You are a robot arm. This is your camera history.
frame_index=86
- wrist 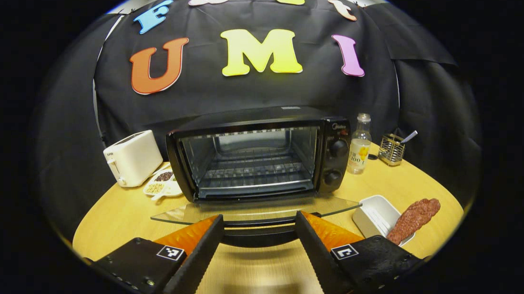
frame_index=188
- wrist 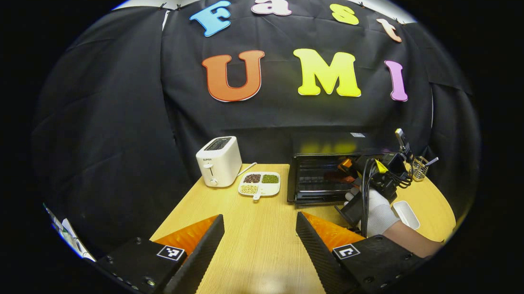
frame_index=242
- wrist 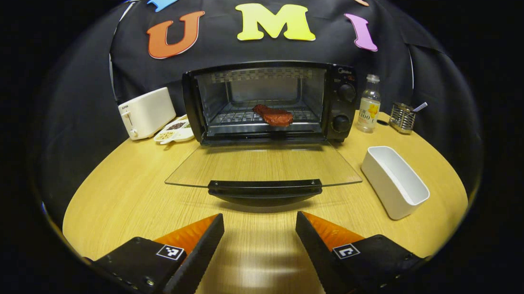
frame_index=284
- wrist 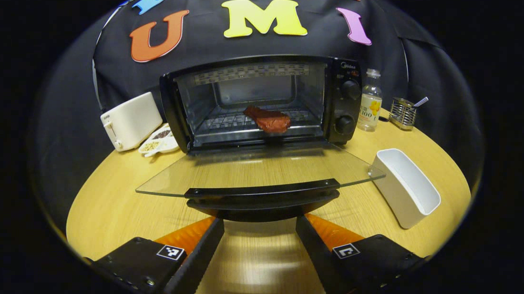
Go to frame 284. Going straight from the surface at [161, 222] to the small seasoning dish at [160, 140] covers 274 millimetres.
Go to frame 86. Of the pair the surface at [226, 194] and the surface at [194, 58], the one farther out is the surface at [194, 58].
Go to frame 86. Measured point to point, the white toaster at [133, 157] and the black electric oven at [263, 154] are 410 millimetres apart.
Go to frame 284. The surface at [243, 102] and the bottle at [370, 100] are 341 millimetres apart.
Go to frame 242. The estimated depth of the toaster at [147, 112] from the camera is 376 millimetres.
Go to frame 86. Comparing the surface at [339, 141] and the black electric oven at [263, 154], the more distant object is the black electric oven at [263, 154].
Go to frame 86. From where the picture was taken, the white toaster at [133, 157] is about 336 millimetres away.
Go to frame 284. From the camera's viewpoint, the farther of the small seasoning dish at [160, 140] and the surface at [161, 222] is the small seasoning dish at [160, 140].
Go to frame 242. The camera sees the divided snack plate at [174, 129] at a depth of 405 millimetres.
